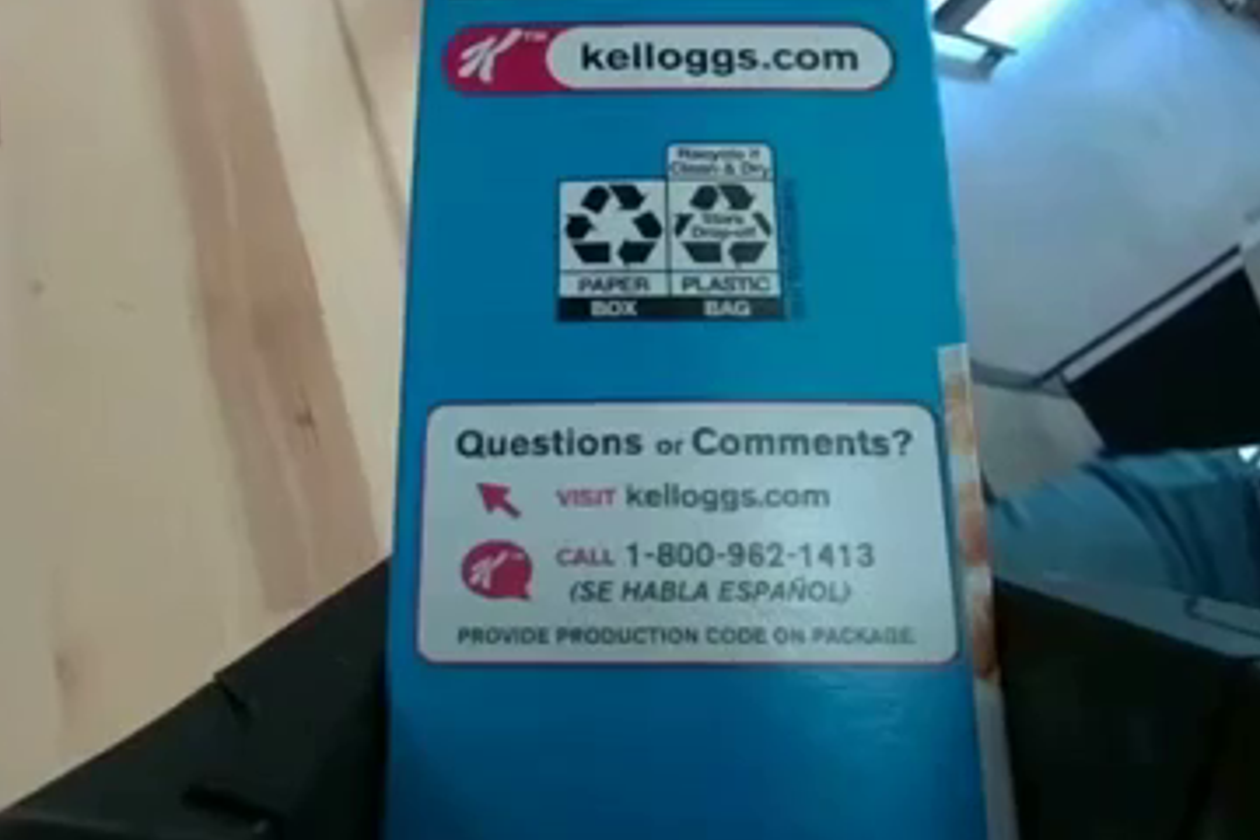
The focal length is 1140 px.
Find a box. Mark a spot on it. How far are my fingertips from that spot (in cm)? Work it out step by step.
Where the fingertips would meet: pixel (655, 594), depth ≈ 11.0 cm
Box: pixel (698, 799), depth ≈ 7.4 cm
Ahead = object depth - fingertip depth = 7.4 - 11.0 = -3.6 cm
Right of the fingertips ≈ 0.0 cm
Down from the fingertips ≈ 0.7 cm
Total distance = √(ahead² + right² + down²) = √((-3.6)² + 0.0² + 0.7²) = 3.7 cm
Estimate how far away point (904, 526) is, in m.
0.08
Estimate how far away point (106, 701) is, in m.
0.26
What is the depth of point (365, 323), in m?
0.37
